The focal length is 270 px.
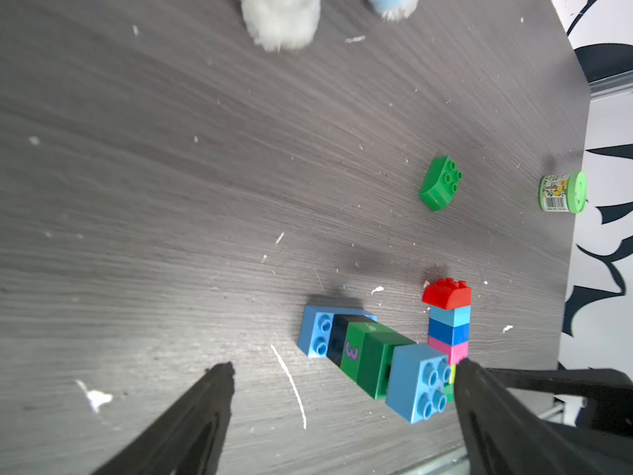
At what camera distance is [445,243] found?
12.10 inches

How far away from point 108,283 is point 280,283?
0.324 feet

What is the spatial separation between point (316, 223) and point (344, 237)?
31 mm

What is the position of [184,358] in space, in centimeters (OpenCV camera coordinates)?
(-8.1, 7.0, 17.6)

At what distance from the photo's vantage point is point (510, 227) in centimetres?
39.2

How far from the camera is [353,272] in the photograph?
0.785 feet

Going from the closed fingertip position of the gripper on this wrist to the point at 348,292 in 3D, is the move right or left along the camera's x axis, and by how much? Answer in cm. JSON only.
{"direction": "right", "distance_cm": 2.1}

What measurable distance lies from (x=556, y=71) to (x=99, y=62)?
27.13 inches

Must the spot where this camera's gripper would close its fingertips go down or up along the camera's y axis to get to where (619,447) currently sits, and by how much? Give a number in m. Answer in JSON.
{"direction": "down", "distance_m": 0.035}

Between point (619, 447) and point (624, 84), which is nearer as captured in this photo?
point (619, 447)

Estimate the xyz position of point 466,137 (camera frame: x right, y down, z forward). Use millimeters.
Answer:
(192, -120, 318)

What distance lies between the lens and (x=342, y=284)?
0.767 ft

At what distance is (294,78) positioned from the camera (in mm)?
199

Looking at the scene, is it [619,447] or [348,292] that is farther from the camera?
[348,292]

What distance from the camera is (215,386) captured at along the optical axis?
94 millimetres

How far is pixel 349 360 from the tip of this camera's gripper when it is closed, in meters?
0.095

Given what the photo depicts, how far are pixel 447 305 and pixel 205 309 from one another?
0.225 metres

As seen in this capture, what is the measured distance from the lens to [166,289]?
0.169m

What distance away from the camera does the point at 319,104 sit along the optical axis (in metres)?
0.210

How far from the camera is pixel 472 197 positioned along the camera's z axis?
0.331 meters

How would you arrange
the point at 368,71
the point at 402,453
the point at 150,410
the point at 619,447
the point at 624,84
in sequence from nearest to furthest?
the point at 619,447
the point at 150,410
the point at 368,71
the point at 402,453
the point at 624,84

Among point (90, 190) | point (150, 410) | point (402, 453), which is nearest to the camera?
point (90, 190)

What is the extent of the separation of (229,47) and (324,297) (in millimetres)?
182

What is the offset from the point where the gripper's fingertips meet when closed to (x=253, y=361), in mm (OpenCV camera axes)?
(-54, 36, 102)

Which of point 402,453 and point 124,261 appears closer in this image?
point 124,261

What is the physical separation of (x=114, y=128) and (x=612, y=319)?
88.5cm

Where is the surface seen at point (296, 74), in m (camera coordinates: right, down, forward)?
(-0.014, -0.116, 0.199)
